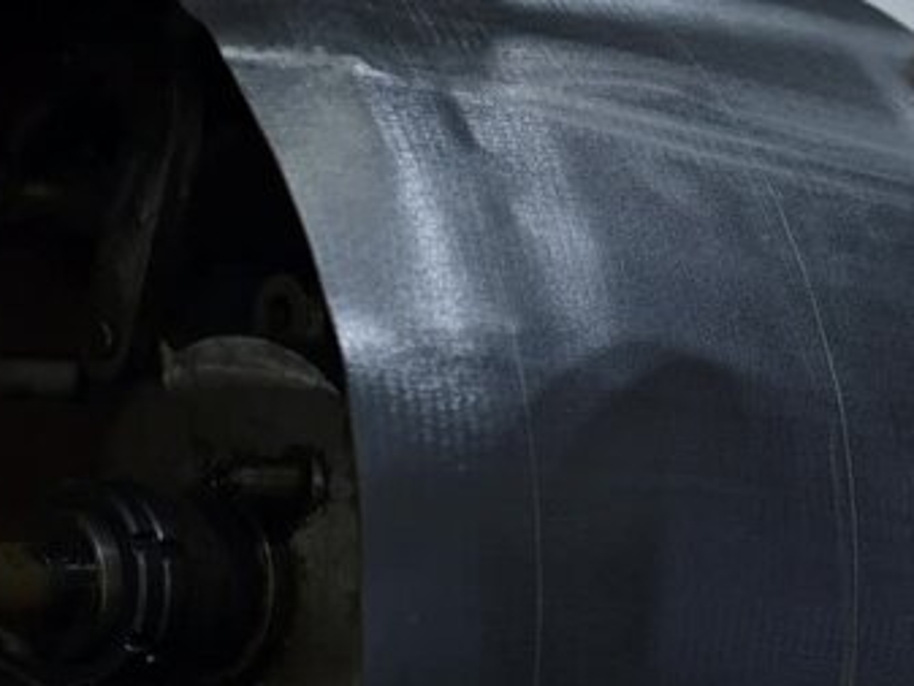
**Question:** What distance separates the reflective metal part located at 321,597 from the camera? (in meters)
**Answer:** 2.663 meters.

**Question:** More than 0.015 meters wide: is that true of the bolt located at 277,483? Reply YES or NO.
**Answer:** YES.

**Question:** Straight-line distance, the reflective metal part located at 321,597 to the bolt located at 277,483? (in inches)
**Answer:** 3.4 inches.

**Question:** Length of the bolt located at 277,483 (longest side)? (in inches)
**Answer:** 2.7 inches.

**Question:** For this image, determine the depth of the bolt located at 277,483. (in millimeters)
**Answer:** 2694 millimeters.

